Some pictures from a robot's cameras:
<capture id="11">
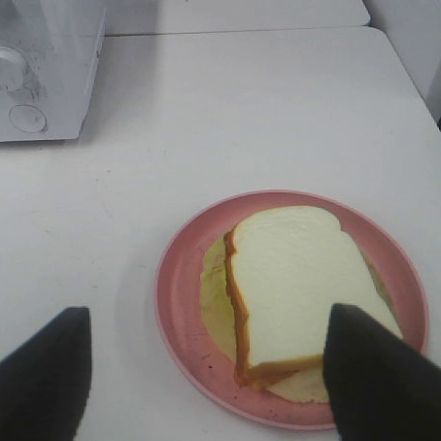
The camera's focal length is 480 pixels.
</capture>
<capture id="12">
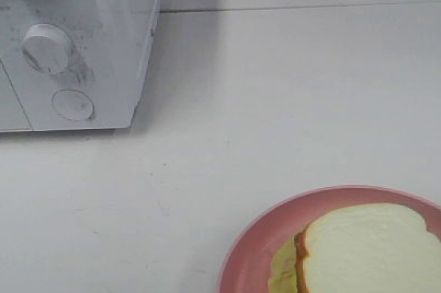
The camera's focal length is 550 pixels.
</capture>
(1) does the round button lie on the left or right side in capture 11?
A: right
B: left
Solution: B
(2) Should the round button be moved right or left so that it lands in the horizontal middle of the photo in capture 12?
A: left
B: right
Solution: B
